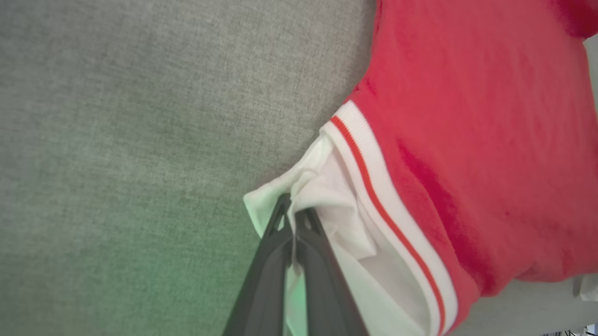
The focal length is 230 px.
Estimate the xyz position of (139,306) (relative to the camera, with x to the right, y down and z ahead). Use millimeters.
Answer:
(-69, 55, 96)

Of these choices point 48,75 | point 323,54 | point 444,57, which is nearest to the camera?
point 48,75

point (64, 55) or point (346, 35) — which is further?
point (346, 35)

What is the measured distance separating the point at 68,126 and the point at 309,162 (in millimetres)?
96

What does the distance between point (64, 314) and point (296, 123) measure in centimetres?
12.8

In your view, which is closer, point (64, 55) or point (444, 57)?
point (64, 55)

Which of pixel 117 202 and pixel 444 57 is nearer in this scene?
pixel 117 202

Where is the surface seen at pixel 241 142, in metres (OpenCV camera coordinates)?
(-0.026, -0.016, 0.104)

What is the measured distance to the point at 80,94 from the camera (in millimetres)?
83

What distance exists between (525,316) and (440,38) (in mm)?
275

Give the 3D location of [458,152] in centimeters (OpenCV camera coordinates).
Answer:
(10.5, -1.7, 14.9)

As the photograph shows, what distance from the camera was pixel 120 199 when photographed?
8.9 centimetres

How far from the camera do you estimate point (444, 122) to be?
0.476 feet

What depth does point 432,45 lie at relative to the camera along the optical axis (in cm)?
13.7

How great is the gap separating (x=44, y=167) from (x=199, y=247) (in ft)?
0.21

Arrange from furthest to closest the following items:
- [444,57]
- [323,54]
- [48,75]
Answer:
[444,57], [323,54], [48,75]

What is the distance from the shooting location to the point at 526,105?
0.17 metres

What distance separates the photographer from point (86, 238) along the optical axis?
8.6 cm

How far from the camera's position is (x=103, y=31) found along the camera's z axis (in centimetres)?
8.5

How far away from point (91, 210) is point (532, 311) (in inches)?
14.45

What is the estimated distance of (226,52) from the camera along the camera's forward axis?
3.94 inches

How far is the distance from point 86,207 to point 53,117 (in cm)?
3.6

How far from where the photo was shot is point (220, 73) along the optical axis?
0.10 metres
